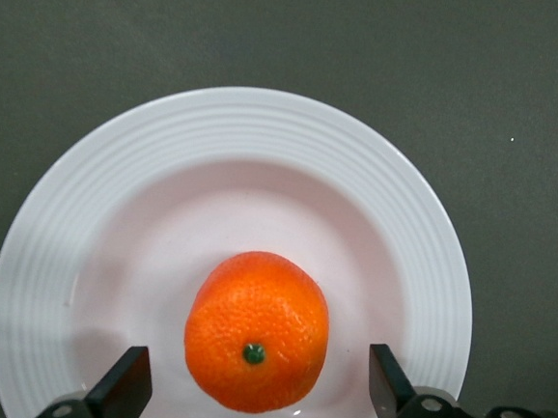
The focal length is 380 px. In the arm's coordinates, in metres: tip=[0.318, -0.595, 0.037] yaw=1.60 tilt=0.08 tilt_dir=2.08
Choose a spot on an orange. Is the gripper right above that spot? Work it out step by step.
Orange: at (255, 330)
Where the gripper would land: (261, 369)
Gap right in the image ≈ -0.002 m
Gap up in the image ≈ 0.025 m
Image right, in the arm's axes = (cos(yaw), sin(yaw)) = (cos(1.60), sin(1.60)) = (-0.029, 1.000)
Image up, in the arm's axes = (-sin(yaw), cos(yaw)) = (-1.000, -0.029)
Move = gap right * image right + gap up * image up = -0.002 * (-0.029, 1.000) + 0.025 * (-1.000, -0.029) = (-0.025, -0.003) m
Target = tip + move = (0.318, -0.595) + (-0.025, -0.003) = (0.293, -0.598) m
Length of the move = sqrt((-0.025)^2 + (-0.003)^2) = 0.025 m
Lined up (within 0.02 m)? 0.025 >= 0.02, so no
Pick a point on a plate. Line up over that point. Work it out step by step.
Plate: at (90, 199)
Where the gripper would land: (261, 369)
Gap right in the image ≈ -0.075 m
Gap up in the image ≈ 0.076 m
Image right, in the arm's axes = (cos(yaw), sin(yaw)) = (cos(1.60), sin(1.60)) = (-0.029, 1.000)
Image up, in the arm's axes = (-sin(yaw), cos(yaw)) = (-1.000, -0.029)
Move = gap right * image right + gap up * image up = -0.075 * (-0.029, 1.000) + 0.076 * (-1.000, -0.029) = (-0.074, -0.077) m
Target = tip + move = (0.318, -0.595) + (-0.074, -0.077) = (0.244, -0.672) m
Length of the move = sqrt((-0.074)^2 + (-0.077)^2) = 0.107 m
Lined up before the move (within 0.02 m)? 0.107 >= 0.02, so no
